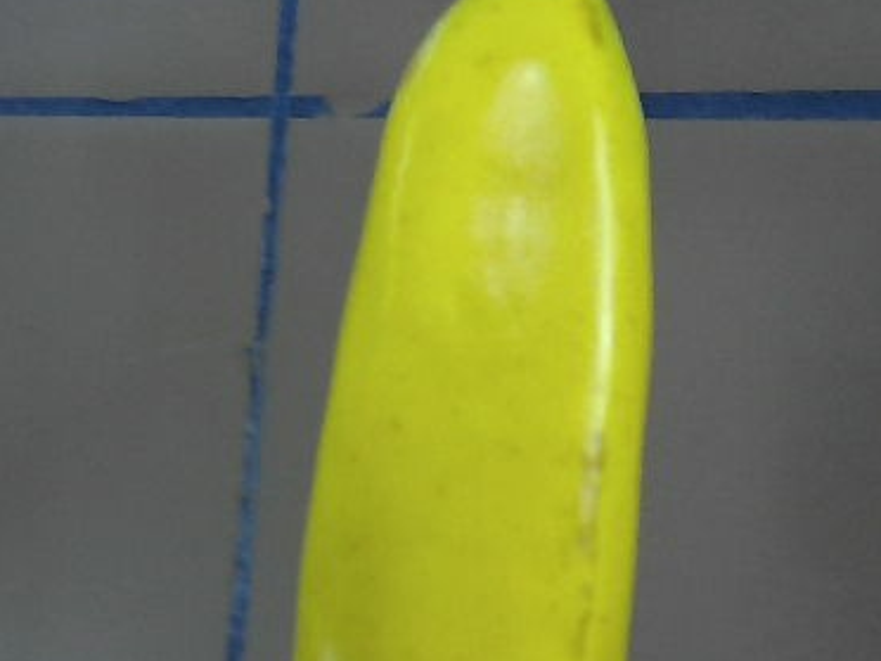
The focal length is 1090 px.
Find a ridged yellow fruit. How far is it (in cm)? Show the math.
Pixel: (470, 536)
Edge pixels: (334, 366), (646, 392)
Size in pixels = sqrt((646 - 334)^2 + (392 - 366)^2) = 313 px
Real size: about 3.9 cm
Depth = focal length * real size / size in pixels = 1090 * 3.9 / 313 = 13.6 cm
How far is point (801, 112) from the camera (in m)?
0.38
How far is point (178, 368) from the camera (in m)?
0.51
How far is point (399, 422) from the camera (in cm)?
13.3
